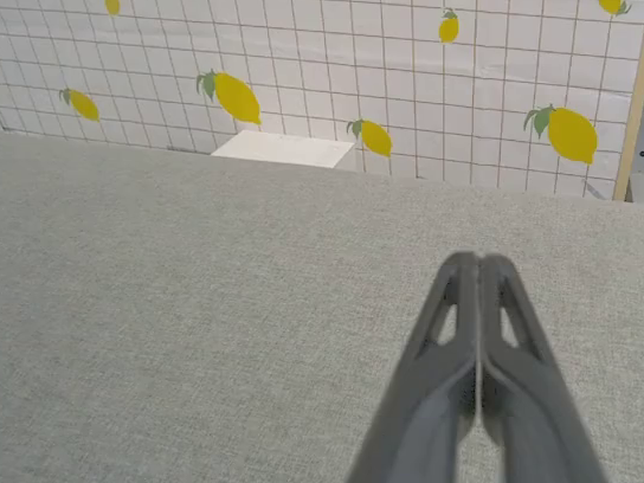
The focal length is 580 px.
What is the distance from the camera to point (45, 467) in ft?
0.93

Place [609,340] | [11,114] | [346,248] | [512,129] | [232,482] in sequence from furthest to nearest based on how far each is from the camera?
[11,114] > [512,129] > [346,248] > [609,340] > [232,482]

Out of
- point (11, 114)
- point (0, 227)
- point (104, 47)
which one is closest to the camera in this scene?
point (0, 227)

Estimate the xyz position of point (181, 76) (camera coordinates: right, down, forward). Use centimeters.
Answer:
(-24.3, -29.8, 112.0)

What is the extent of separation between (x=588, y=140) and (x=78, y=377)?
0.79 metres

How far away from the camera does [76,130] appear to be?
51.72 inches

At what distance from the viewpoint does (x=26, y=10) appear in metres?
1.18

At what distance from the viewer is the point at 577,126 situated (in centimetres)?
85.3

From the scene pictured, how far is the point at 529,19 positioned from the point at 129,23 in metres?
0.70

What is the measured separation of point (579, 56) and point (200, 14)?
628 millimetres

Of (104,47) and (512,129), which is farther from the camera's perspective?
(104,47)

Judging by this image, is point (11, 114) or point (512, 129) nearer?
point (512, 129)

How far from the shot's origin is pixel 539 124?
0.88 meters

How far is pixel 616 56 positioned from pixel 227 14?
62.8 cm

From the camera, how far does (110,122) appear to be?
126.0 centimetres

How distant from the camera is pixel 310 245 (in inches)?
15.56

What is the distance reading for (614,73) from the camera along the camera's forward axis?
0.79 metres

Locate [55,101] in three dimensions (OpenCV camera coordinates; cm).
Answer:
(-51.6, -28.1, 128.8)

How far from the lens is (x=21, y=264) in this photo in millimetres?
414

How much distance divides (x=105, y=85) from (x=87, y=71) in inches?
1.64

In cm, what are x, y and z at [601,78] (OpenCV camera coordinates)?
(41.2, -24.2, 79.7)

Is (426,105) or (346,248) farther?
(426,105)

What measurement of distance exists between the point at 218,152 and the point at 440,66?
422 millimetres
